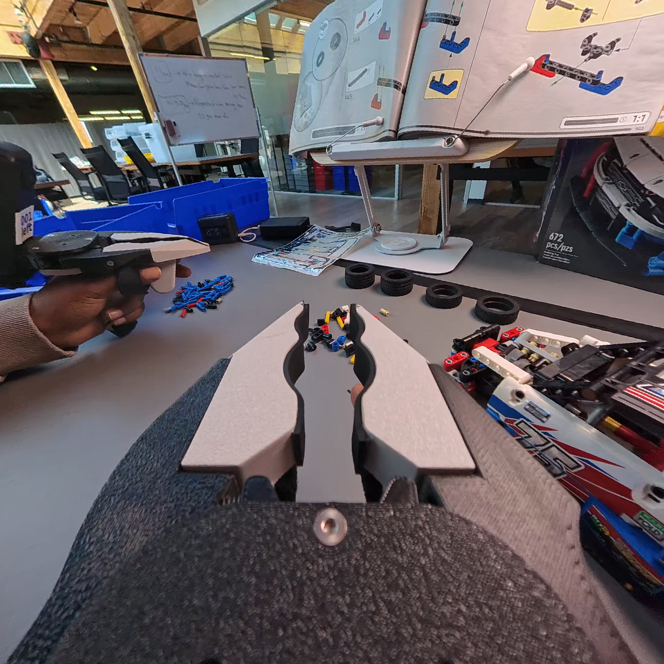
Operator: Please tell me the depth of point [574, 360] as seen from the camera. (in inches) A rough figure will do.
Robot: 7
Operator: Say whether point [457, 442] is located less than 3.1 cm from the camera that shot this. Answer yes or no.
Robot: no
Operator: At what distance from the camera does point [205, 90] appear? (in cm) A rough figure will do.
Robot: 251
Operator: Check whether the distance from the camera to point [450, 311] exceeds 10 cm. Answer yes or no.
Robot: yes
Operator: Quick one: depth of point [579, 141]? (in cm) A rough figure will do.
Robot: 32
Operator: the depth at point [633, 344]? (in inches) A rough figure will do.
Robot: 7
